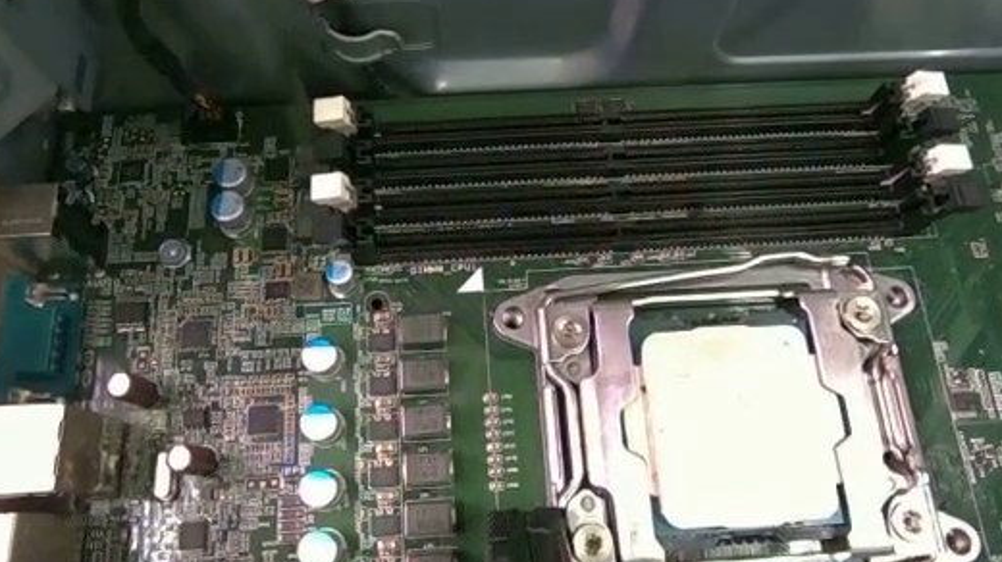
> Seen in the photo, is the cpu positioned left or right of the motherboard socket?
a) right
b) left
a
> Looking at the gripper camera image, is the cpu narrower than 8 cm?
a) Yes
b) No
a
